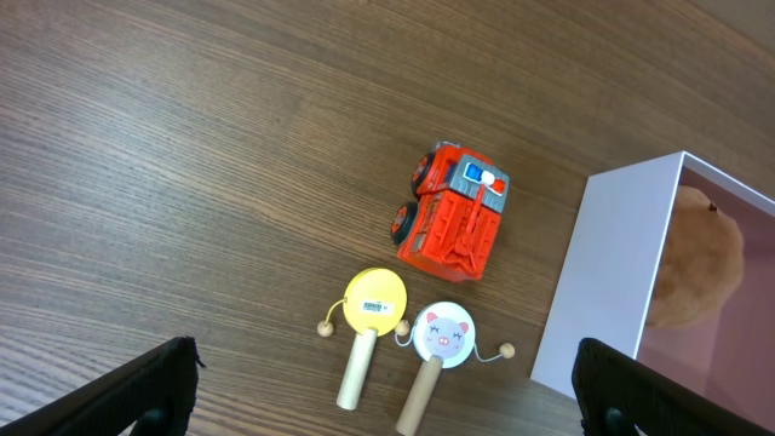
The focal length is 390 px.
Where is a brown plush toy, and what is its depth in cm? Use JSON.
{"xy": [700, 265], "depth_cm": 27.0}
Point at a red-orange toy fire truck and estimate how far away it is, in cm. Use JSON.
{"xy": [445, 225], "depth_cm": 24.7}
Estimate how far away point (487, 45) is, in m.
0.352
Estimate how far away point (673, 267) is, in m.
0.274
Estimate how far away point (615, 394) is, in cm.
7.8
